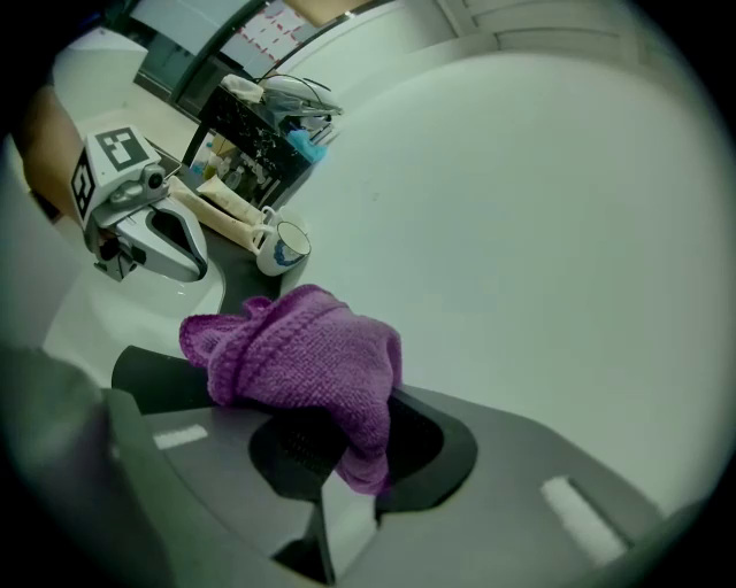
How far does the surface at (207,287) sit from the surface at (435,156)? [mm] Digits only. 433
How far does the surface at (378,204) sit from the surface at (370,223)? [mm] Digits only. 38
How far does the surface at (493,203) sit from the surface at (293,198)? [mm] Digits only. 681
